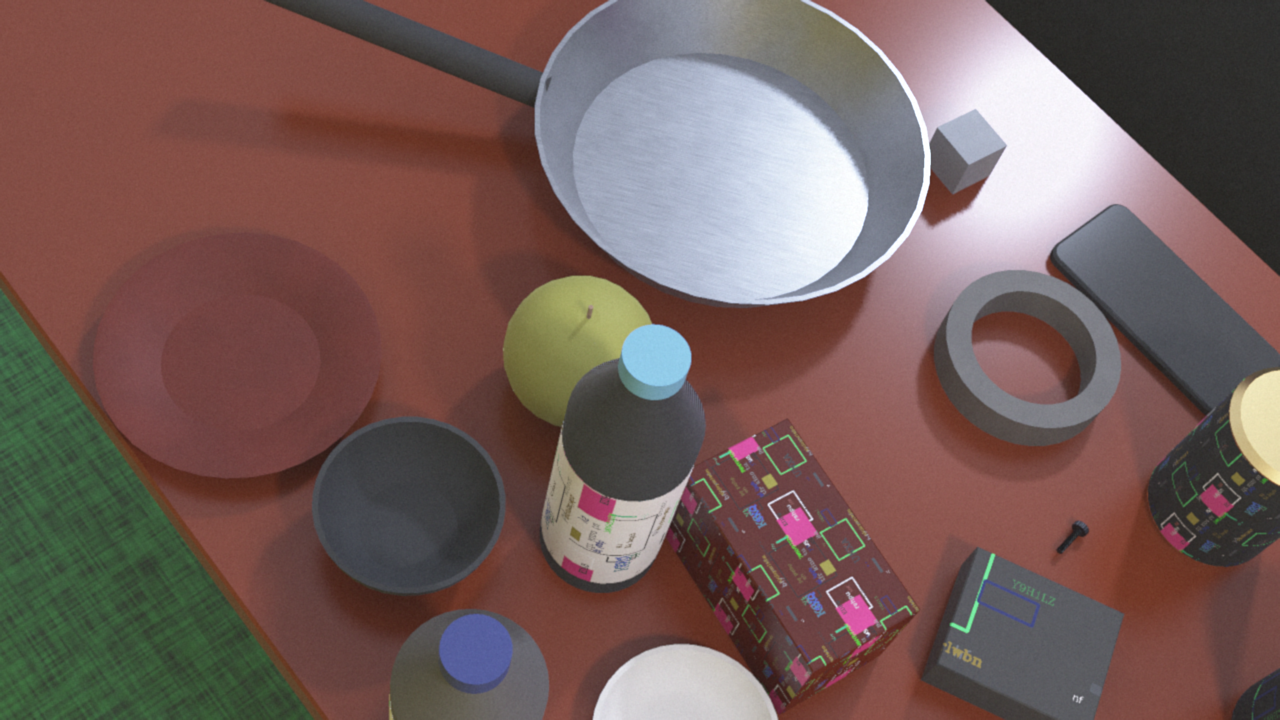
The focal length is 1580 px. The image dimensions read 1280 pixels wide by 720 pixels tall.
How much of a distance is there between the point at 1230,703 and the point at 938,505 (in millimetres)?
188

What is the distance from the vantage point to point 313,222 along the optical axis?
0.921 metres

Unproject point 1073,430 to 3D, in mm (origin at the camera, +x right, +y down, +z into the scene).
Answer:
(250, 41, 910)

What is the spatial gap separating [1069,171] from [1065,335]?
0.127 metres

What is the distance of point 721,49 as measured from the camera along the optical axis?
1.019 metres

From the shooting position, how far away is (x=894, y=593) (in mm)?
780

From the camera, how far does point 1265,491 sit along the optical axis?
32.03 inches

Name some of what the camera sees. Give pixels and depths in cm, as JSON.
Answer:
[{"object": "phone", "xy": [1162, 306], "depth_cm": 97.0}, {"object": "bolt", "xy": [1077, 531], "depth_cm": 88.8}]

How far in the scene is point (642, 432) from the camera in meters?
0.696

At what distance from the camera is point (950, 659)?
81.6 centimetres

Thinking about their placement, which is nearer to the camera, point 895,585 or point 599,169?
point 895,585

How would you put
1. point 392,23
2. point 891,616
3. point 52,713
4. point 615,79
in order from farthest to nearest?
point 52,713 > point 615,79 > point 392,23 > point 891,616

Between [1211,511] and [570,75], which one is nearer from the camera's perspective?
[1211,511]

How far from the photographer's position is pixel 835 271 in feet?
3.089

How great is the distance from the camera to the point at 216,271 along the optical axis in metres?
0.884

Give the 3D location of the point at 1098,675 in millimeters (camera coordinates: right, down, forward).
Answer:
(239, 165, 823)

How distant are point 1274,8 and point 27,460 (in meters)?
1.382

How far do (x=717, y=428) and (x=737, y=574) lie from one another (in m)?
0.127
